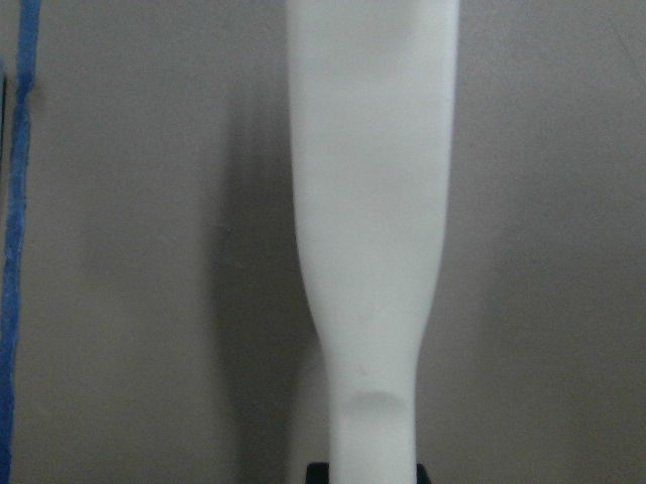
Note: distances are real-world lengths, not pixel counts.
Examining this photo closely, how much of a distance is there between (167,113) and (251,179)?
0.06m

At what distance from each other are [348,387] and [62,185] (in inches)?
7.85

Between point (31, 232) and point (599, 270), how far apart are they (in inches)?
11.77

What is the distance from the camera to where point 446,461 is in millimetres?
250

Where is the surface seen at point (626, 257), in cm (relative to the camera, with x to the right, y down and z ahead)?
(16.2, 0.9, 25.0)

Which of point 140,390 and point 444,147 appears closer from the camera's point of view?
point 444,147

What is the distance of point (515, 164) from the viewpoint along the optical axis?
9.71 inches

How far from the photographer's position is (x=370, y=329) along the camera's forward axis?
116 mm

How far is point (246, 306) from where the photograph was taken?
244 mm

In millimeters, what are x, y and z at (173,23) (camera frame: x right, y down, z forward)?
(-78, -111, 239)

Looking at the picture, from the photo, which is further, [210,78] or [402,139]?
[210,78]

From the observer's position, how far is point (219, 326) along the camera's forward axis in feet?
0.80

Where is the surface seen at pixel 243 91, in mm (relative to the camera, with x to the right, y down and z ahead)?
(-42, -77, 241)

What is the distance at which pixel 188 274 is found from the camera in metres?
0.24

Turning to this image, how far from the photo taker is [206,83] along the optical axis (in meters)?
0.24

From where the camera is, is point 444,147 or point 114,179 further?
point 114,179

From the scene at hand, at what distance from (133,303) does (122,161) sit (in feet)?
0.24

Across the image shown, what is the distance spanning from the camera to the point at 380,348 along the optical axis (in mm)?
116

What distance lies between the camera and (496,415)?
25.0 centimetres

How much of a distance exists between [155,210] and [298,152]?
0.483 ft

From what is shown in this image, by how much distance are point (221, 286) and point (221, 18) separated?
13.9 cm
